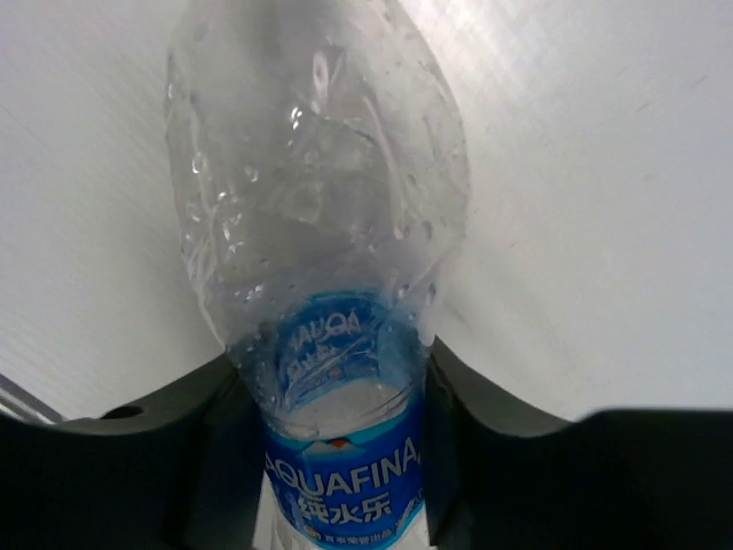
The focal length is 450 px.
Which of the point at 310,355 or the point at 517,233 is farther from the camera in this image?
the point at 517,233

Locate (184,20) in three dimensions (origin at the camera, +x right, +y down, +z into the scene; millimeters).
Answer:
(-55, -79, 133)

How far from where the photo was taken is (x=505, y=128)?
149 mm

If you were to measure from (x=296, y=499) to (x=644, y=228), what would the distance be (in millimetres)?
150

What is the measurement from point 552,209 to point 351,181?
73 mm

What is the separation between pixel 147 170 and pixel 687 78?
7.11 inches

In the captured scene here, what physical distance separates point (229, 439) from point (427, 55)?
0.401 ft

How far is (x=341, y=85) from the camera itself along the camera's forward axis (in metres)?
0.138

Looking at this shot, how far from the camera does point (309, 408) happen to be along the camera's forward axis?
0.321 feet

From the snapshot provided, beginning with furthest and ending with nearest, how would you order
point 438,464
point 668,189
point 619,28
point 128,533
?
1. point 668,189
2. point 619,28
3. point 438,464
4. point 128,533

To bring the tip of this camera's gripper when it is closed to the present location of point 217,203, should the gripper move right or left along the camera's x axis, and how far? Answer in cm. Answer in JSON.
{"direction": "left", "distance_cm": 4.5}

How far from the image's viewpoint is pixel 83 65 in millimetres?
138

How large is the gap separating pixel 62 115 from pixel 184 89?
42mm

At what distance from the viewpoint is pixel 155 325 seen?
0.174 m

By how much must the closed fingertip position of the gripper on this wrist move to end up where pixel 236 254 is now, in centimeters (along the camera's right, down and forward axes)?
(-3.8, -2.6, 0.4)

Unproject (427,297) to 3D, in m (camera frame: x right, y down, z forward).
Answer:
(0.023, 0.006, 0.168)

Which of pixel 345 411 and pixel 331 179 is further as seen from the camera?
pixel 331 179

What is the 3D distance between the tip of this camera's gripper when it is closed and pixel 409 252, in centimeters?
3.7

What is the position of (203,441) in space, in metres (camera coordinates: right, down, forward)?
(-0.027, 0.027, 0.074)

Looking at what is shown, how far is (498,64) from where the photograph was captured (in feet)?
0.462

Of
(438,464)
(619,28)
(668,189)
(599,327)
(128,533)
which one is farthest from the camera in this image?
(599,327)

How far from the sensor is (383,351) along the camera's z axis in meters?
0.103

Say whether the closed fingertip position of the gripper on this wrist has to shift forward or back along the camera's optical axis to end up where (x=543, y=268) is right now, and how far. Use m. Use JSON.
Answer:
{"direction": "forward", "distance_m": 0.019}

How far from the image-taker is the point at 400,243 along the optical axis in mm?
160

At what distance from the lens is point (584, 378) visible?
0.620 feet

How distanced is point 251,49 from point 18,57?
0.072 m

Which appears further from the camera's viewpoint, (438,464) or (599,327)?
(599,327)
